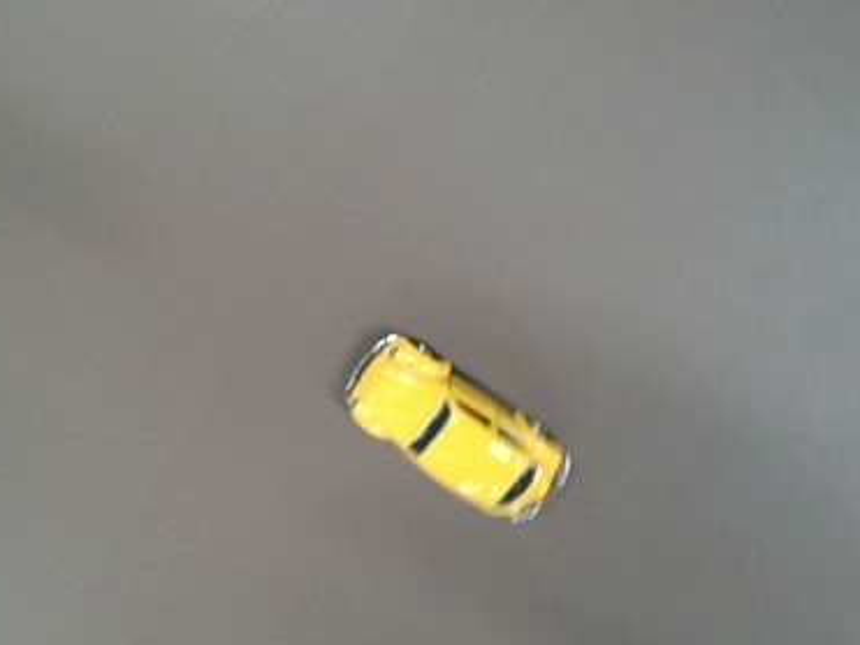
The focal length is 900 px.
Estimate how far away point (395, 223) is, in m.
0.408
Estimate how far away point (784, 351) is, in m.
0.412
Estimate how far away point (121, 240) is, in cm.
42.1
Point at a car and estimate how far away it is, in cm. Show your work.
Position in the image: (453, 430)
Edges: (358, 364), (550, 495)
Size in pixels = √((550 − 358)² + (495 − 364)²) = 232 px
True size ≈ 11.0 cm
Depth = focal length × true size / size in pixels = 900 × 11.0 / 232 = 42.7 cm
